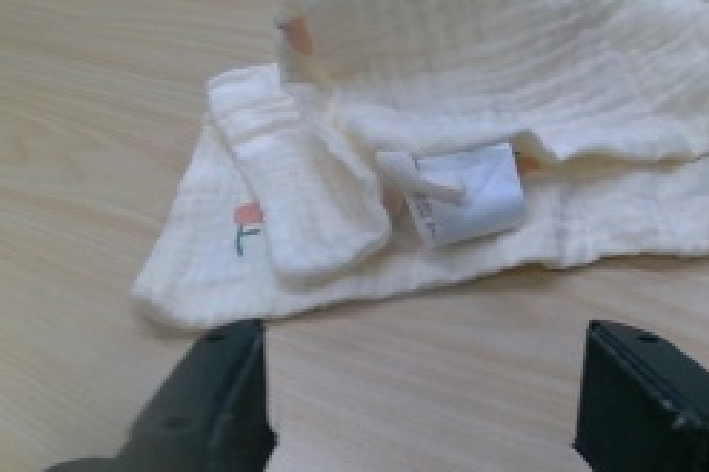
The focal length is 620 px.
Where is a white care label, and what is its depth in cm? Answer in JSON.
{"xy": [461, 187], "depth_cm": 18.2}
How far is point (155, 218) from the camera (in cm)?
23.6
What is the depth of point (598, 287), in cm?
18.2
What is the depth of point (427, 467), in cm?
15.1
